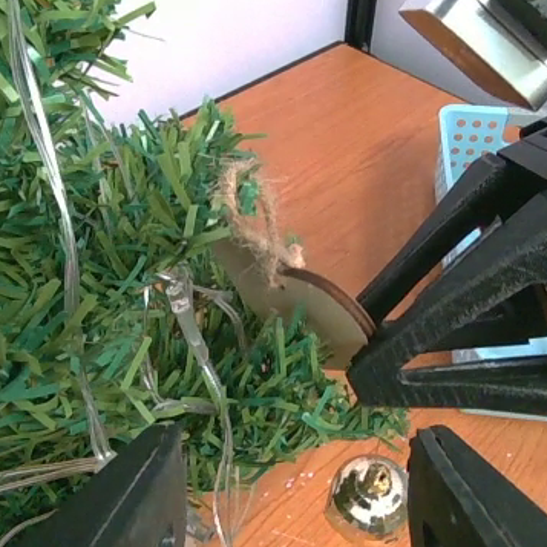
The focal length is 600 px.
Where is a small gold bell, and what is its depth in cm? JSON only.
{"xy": [366, 500], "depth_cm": 24.8}
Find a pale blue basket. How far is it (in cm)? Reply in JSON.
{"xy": [472, 129], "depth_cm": 57.8}
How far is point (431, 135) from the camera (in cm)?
68.0
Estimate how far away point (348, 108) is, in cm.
71.5
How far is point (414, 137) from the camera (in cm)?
67.6
